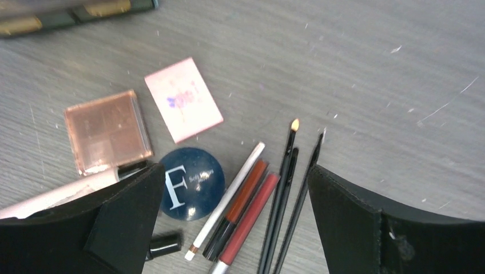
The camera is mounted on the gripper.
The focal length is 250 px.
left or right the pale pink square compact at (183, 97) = Left.
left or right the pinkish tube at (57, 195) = Left.
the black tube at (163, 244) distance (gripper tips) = 11.5 centimeters.
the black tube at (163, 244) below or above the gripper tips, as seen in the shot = Below.
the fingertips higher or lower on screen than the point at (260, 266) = Higher.
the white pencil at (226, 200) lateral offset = Left 0.9 centimeters.
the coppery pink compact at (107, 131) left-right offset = Left 12.2 centimeters.
